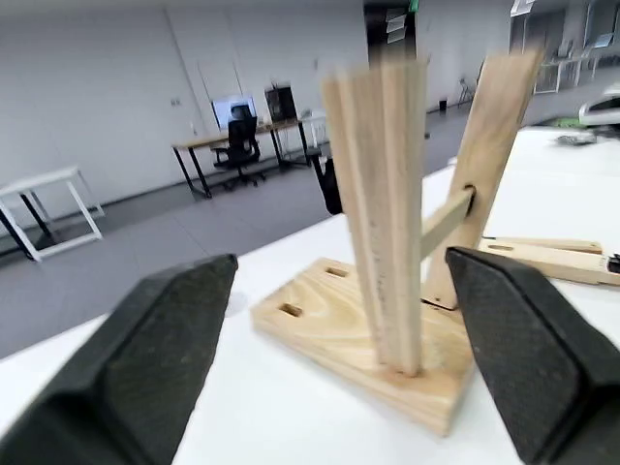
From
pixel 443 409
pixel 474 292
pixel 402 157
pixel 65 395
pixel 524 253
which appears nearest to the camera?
pixel 65 395

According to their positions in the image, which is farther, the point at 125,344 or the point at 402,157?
the point at 402,157

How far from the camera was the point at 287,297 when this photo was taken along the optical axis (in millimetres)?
326

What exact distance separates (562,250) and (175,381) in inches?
15.86

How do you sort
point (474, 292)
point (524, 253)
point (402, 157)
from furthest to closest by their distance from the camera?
point (524, 253)
point (402, 157)
point (474, 292)

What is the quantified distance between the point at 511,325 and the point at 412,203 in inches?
3.33

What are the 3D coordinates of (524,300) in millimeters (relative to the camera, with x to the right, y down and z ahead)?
(43, 11, 61)

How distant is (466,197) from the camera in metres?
0.209

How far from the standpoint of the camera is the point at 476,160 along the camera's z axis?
0.659 feet

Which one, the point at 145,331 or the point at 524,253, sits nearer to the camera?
the point at 145,331

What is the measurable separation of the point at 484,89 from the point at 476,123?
0.065 feet

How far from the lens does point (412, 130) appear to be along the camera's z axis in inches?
4.83

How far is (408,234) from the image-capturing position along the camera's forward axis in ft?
0.491

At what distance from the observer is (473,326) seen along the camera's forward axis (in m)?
0.082

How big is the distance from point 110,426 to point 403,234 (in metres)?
0.133

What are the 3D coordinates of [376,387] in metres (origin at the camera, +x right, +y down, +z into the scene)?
(0.044, 0.103, 0.217)

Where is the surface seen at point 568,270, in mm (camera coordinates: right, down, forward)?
(258, 24, 301)

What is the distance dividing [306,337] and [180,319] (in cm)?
21.8

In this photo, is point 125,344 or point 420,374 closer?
point 125,344

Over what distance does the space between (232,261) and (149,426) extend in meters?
0.054

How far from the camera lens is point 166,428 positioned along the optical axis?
60 millimetres

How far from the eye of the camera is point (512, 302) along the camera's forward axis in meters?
0.064

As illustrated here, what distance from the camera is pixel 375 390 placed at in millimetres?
218
